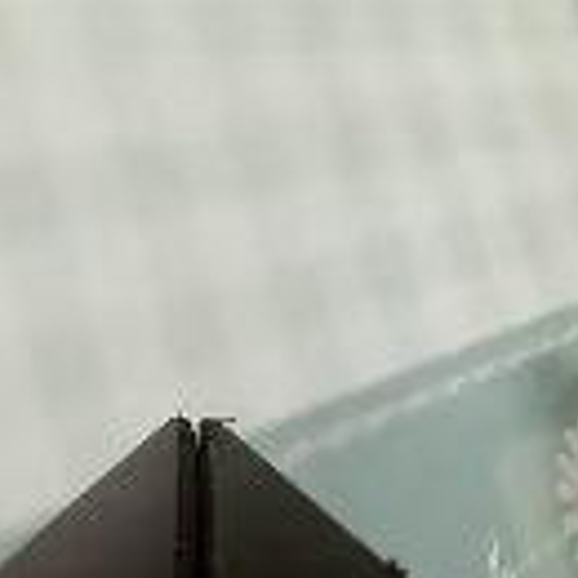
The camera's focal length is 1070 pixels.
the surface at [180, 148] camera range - 56 cm
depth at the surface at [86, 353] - 49 cm
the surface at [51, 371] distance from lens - 48 cm
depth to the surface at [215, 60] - 59 cm
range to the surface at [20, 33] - 51 cm
